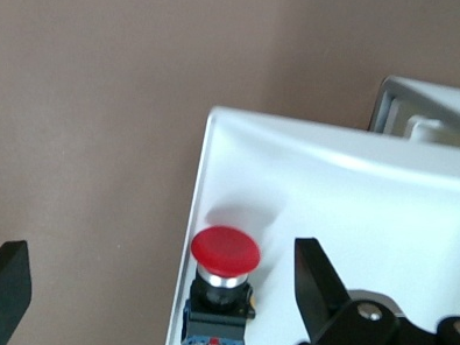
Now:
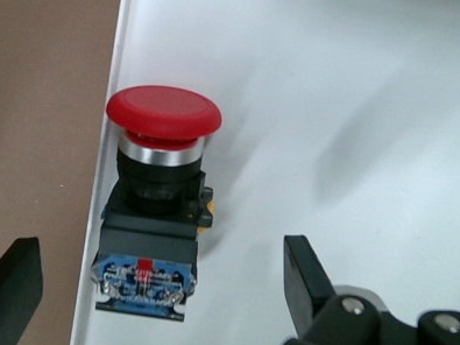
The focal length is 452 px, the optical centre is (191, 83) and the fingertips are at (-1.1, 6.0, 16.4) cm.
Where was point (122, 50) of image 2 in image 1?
[196, 206]
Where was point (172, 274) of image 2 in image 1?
out of view
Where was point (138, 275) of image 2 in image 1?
out of view
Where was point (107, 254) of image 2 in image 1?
[191, 335]
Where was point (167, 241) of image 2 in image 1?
[228, 328]
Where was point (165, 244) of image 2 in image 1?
[227, 329]
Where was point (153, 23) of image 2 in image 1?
[216, 187]
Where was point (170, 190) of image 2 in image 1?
[230, 299]
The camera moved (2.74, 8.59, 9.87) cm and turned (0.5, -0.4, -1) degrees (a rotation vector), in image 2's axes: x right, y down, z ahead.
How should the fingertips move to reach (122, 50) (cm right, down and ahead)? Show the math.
Same point in image 1: (196, 206)
Lens distortion: small
With the camera's turn undone = (196, 206) rotated by (-0.5, 0.4, 1) degrees = (197, 210)
Shift in y = 210 - 50 = 160 px
Pixels from centre = 210 - 83 = 127 px
Depth = (focal length * move down - pixels from centre * move ahead) / shift = (452 * 8.59 - 127 * 9.87) / 160 = (3882.68 - 1253.49) / 160 = 2629.19 / 160 = 16.4 cm
Right of the camera = (x - centre x) * depth / focal length = (122 - 191) * 16.4 / 452 = -2.5 cm
Down from the camera = (y - centre y) * depth / focal length = (50 - 83) * 16.4 / 452 = -1.2 cm
Offset = (right, down, depth) - fingertips = (-2.5, -1.2, 16.4) - (-1.1, 6.0, 16.4) = (-1.4, -7.2, 0.0) cm
Between the fingers? no
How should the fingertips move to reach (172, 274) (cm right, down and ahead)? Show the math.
Same point in image 1: out of view, so can't triangulate
Depth ~ 15.2 cm
Right of the camera = (x - centre x) * depth / focal length = (172 - 191) * 15.2 / 452 = -0.6 cm
Down from the camera = (y - centre y) * depth / focal length = (274 - 83) * 15.2 / 452 = 6.4 cm
Offset = (right, down, depth) - fingertips = (-0.6, 6.4, 15.2) - (-1.1, 6.0, 16.4) = (0.5, 0.4, -1.2) cm
Between the fingers? yes
